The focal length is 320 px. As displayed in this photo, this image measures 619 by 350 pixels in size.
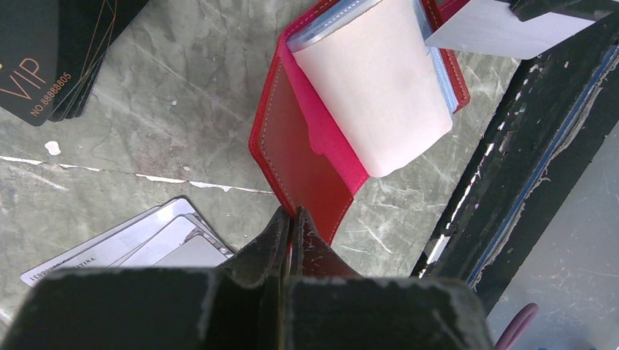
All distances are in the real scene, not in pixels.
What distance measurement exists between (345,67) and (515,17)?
0.269 ft

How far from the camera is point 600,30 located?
21.5 cm

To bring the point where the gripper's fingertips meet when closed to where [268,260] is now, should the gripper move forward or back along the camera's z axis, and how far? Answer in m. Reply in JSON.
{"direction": "back", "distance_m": 0.065}

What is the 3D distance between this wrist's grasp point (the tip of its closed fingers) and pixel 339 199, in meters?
0.047

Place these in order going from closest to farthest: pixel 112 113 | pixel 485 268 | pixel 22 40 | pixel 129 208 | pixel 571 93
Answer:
pixel 22 40 → pixel 112 113 → pixel 129 208 → pixel 571 93 → pixel 485 268

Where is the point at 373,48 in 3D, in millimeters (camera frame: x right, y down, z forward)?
(31, -62, 153)

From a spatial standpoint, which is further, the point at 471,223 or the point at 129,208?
the point at 471,223

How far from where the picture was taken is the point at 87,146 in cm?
15.4

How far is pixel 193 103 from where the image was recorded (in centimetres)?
16.0

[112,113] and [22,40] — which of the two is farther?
[112,113]

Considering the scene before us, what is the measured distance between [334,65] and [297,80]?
0.020m

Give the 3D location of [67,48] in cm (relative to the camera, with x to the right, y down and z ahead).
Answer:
(-10.2, -5.4, 13.2)

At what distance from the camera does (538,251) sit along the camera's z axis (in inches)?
12.24

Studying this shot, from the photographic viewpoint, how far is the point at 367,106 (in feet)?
0.553

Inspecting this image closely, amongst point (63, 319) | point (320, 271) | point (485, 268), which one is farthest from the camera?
point (485, 268)

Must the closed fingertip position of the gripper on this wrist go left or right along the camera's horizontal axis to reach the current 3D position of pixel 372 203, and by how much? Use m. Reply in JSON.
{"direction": "right", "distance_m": 0.052}

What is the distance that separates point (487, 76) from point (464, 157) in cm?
5.8

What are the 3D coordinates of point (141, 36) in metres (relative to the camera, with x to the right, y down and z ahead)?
(-0.075, -0.063, 0.141)

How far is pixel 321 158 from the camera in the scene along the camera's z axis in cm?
17.6

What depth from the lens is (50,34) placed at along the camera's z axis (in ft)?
0.421

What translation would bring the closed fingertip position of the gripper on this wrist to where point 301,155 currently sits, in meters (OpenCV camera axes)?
(0.003, -0.028, 0.005)

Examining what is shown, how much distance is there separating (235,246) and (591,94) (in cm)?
28.4

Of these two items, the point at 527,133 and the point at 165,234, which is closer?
the point at 165,234

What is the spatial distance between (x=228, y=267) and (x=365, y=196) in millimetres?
154

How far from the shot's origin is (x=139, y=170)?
16.6 cm

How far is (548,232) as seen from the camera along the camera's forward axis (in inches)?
11.82

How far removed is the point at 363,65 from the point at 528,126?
0.527 feet
